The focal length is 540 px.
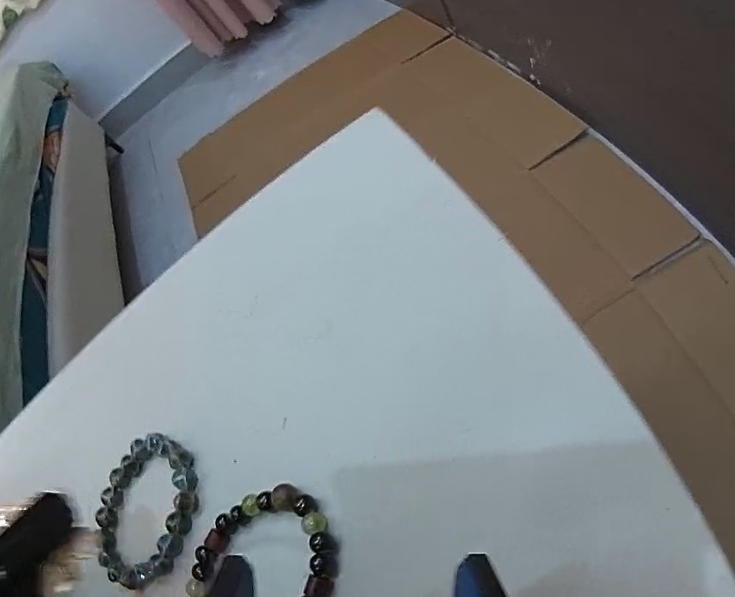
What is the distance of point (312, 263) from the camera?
0.739 feet

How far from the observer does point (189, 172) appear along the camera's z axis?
1202mm

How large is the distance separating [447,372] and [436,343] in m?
0.012

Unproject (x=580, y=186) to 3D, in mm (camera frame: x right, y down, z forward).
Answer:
(300, -173, 720)

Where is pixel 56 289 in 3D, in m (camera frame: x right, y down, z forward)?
(-0.465, -0.038, 0.718)

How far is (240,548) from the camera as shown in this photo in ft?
0.573

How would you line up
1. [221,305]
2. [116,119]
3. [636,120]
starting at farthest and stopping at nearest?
[116,119], [636,120], [221,305]

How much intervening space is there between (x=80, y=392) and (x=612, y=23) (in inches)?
25.44

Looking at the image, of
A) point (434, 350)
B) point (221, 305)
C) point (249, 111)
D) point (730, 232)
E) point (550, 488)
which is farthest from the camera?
point (249, 111)

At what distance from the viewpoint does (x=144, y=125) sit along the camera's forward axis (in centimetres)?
149.6

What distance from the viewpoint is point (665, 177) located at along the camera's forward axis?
2.093 feet

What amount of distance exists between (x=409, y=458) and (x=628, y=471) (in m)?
0.069

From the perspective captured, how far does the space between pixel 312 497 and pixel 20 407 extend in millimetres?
485

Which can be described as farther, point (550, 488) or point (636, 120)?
point (636, 120)

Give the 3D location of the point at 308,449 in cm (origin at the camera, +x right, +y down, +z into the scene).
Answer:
(-2.1, 5.3, 18.3)

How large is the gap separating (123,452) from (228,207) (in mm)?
876

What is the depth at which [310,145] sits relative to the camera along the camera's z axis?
3.391 ft

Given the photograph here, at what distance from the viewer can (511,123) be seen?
0.837 metres

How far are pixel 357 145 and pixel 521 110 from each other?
0.694 metres

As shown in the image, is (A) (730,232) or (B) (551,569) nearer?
(B) (551,569)

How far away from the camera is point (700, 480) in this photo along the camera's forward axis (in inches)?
18.53

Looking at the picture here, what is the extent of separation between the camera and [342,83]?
1.106m

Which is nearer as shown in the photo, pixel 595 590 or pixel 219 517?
pixel 595 590
